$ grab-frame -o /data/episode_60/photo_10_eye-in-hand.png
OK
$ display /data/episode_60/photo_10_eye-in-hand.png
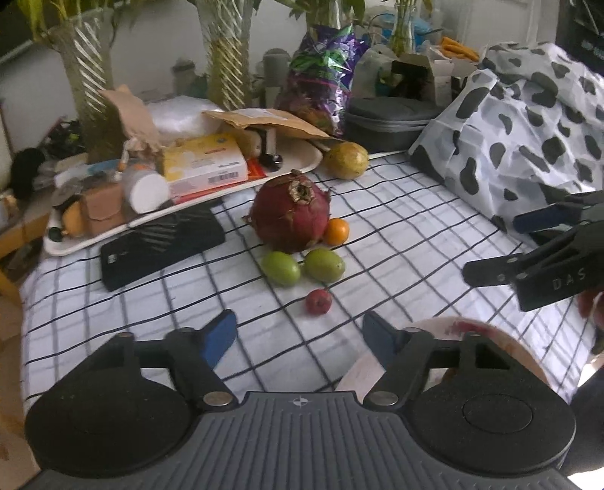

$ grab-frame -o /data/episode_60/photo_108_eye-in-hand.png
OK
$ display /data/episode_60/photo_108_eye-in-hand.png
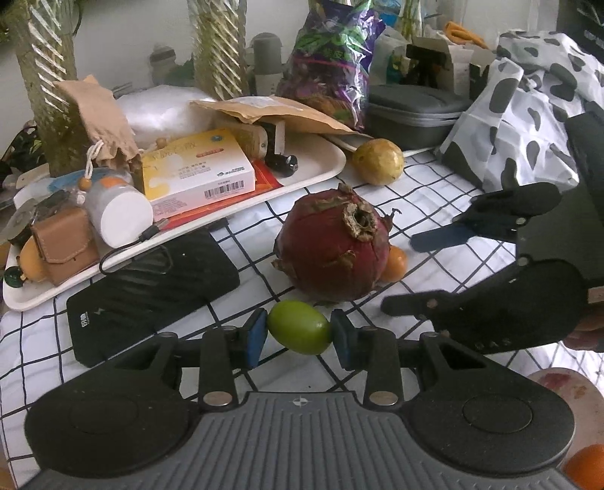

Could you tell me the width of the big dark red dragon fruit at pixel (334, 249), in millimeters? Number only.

71

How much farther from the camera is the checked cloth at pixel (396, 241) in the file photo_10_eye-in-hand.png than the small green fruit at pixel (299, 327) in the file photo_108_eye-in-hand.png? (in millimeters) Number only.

167

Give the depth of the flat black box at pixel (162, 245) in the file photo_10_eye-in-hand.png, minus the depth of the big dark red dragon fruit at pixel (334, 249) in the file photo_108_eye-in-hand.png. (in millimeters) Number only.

116

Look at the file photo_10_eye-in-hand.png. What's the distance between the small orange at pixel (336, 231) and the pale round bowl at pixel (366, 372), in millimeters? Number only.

150

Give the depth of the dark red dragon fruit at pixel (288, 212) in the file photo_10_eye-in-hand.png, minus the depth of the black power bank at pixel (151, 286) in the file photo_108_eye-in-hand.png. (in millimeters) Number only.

49

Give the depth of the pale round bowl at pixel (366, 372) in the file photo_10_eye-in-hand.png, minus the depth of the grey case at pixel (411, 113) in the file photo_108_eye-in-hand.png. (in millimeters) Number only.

-134

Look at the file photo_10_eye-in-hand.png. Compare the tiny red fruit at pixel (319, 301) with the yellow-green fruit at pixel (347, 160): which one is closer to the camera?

tiny red fruit

